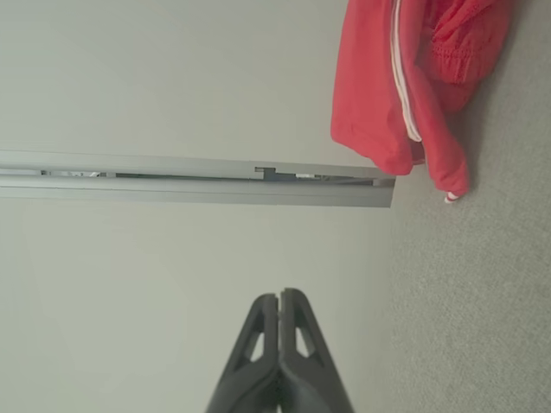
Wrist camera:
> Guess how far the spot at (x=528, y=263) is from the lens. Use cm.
21.0
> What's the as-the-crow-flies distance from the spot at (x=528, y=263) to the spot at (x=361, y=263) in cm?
56.8
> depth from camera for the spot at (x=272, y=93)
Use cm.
70.0
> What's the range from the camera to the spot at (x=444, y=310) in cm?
28.4
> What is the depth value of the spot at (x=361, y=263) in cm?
77.2
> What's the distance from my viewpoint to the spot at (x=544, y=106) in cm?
21.6
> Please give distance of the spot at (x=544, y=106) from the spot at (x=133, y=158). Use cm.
62.4
